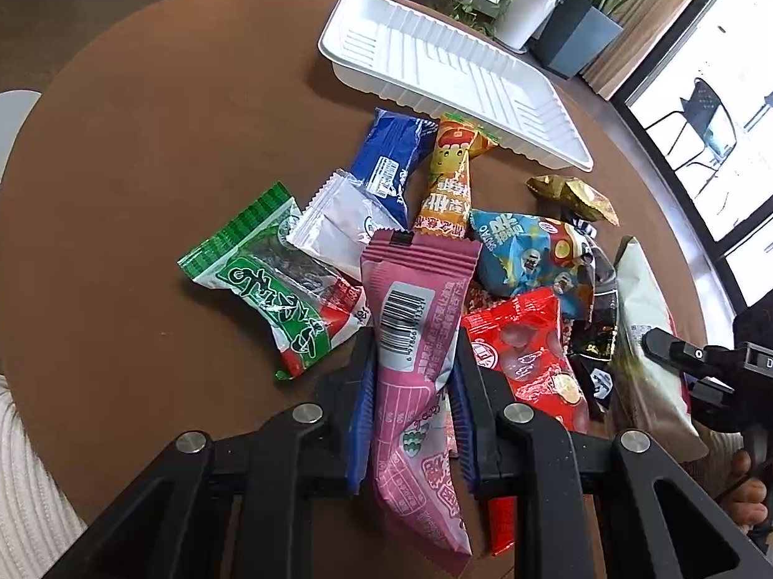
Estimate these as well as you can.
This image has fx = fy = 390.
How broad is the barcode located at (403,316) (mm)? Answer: ~11mm
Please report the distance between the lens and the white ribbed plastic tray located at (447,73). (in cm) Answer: ~36.5cm
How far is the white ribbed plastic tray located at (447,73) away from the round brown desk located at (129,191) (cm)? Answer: ~31.2cm
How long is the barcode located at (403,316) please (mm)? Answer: ~23mm
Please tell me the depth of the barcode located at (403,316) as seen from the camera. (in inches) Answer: ~3.9in
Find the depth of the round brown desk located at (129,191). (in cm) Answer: ~15.4cm
